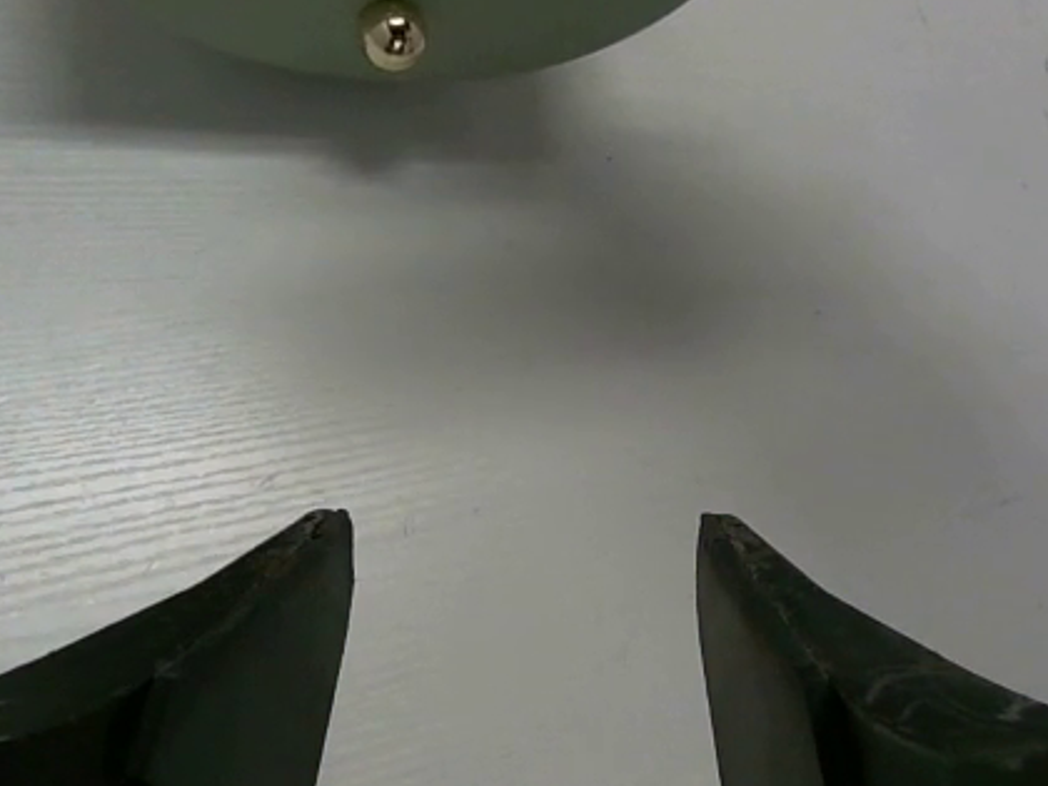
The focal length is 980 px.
How much is the width of the small gold knob, in centimeters? Answer in JSON.
=> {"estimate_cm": 2.0}
